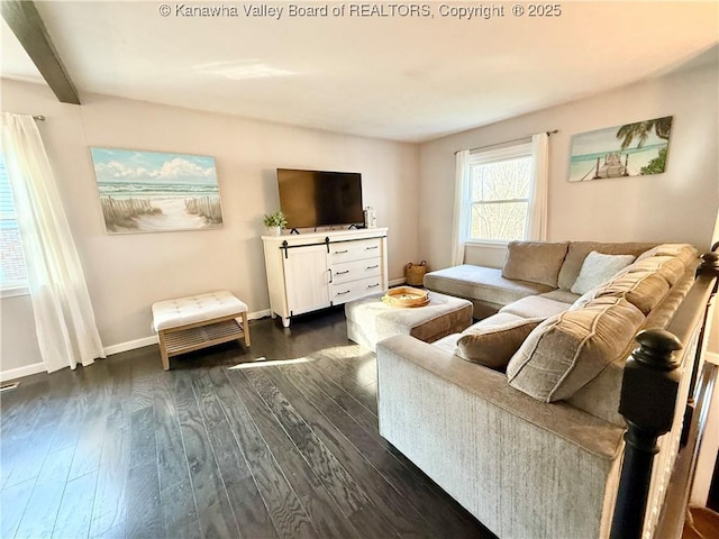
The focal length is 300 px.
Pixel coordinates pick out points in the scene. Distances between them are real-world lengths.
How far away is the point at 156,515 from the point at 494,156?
4.48 metres

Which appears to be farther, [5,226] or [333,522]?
[5,226]

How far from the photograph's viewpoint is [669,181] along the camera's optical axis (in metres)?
2.63

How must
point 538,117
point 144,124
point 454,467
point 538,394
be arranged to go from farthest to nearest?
point 538,117 > point 144,124 > point 454,467 > point 538,394

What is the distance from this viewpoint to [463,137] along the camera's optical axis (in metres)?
4.19

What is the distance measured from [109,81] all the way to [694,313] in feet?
12.6

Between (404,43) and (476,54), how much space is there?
564 mm

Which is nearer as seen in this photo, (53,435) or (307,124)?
(53,435)

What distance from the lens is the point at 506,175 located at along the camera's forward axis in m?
3.83

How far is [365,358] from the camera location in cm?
255

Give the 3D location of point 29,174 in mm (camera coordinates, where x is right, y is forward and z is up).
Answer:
(-2563, 2301, 738)

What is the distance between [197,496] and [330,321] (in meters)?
2.18

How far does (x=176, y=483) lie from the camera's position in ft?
4.71

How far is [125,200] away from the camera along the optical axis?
273cm

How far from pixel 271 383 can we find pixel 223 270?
1.64m

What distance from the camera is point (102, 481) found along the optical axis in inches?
57.7

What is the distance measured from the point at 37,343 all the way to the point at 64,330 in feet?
0.82

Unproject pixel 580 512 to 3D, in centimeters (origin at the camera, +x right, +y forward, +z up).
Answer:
(61, 82, -68)

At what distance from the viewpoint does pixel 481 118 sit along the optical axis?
3.58 m

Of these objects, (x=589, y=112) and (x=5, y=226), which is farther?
(x=589, y=112)

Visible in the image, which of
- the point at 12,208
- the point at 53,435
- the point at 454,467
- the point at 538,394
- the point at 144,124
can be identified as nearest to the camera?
the point at 538,394

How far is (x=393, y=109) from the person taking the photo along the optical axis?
3152 millimetres

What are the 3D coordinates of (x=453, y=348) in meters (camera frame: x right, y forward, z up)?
(0.54, 1.70, -0.45)
